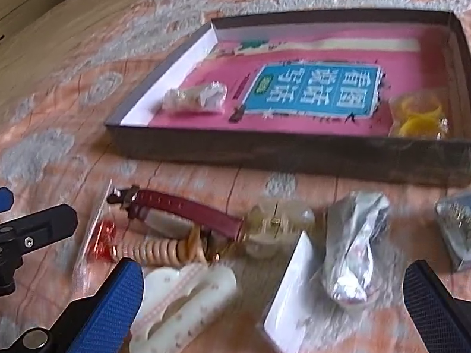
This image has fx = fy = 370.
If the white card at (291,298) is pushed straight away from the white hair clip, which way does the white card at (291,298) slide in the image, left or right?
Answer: right
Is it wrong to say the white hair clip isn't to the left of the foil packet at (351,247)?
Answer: yes
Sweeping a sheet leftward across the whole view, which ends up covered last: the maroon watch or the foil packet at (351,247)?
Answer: the maroon watch
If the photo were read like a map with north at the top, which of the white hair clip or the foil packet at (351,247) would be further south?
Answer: the white hair clip
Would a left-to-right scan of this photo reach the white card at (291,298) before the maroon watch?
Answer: no
